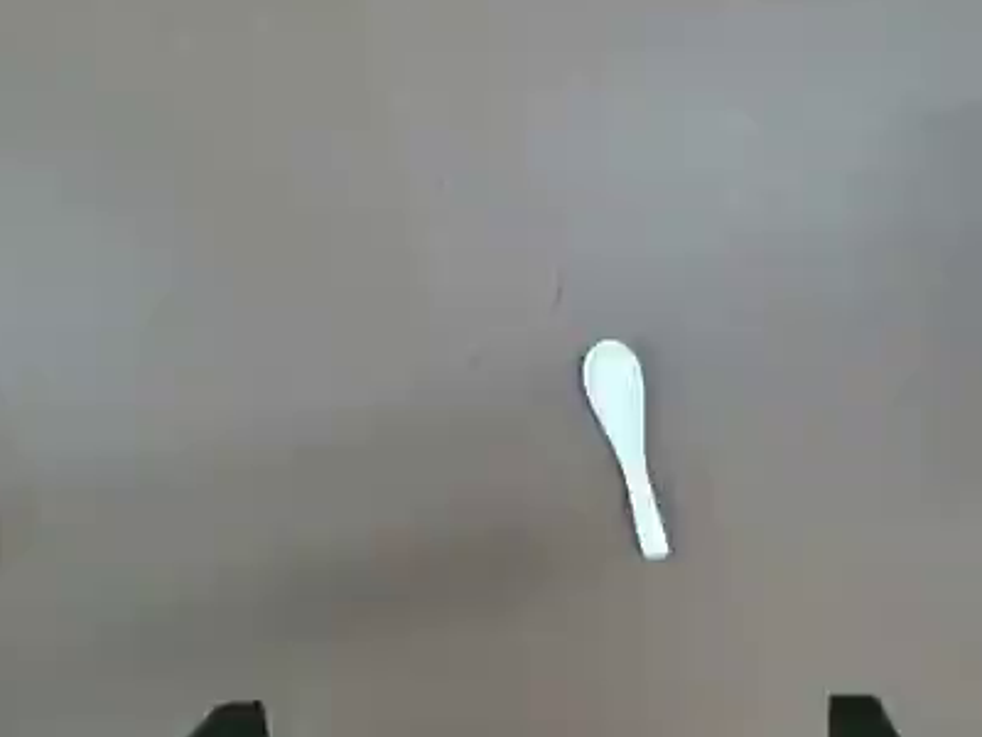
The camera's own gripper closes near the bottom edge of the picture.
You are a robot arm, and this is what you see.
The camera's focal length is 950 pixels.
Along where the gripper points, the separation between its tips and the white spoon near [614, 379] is 17.7 in.
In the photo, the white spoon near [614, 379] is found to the right of the gripper.
